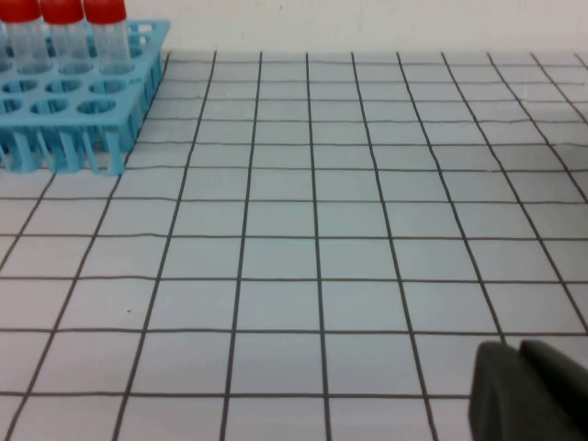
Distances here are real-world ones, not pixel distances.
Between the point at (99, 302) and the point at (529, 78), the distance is 49.1cm.
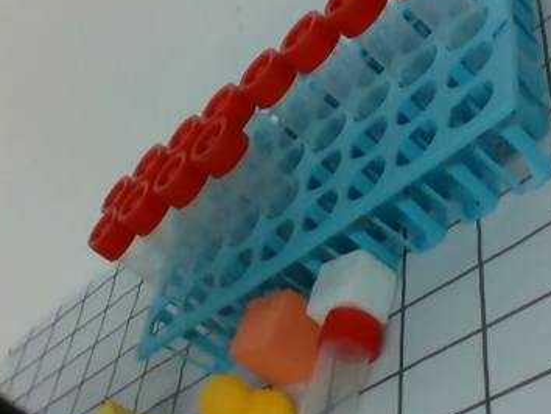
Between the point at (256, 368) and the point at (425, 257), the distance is 10.7cm.
